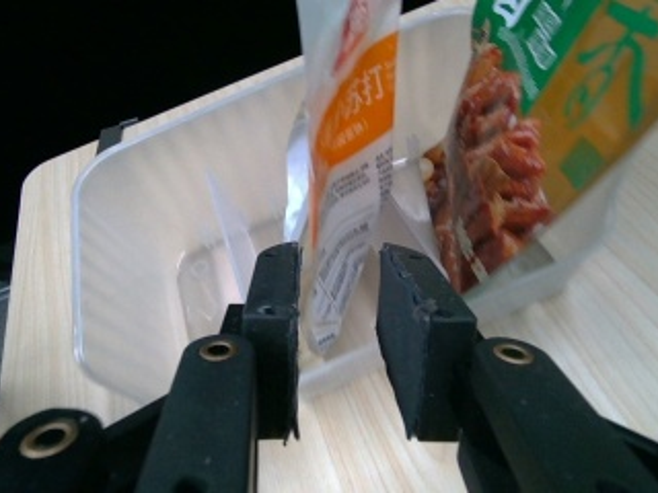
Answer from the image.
From where the picture was taken, the green-orange bag located at x=570, y=93 is about 0.155 metres away.
The distance from the camera to the spot at pixel x=147, y=54 minus the distance to the orange-and-white pouch located at x=344, y=155 comes out to 0.603 metres.
Measured in 3D, the distance from the green-orange bag located at x=570, y=93 to the spot at pixel x=147, y=54 is 0.810 metres.
The spot at pixel x=122, y=56 lies at roughly 0.774 metres from the camera.
The range from the camera to the spot at pixel x=619, y=325 is 0.230 metres.
In this photo, of the spot at pixel x=519, y=70 and the spot at pixel x=560, y=465, the one closer to the camera is the spot at pixel x=560, y=465.
The distance between the lens and the spot at pixel x=362, y=446 is 0.217 metres.
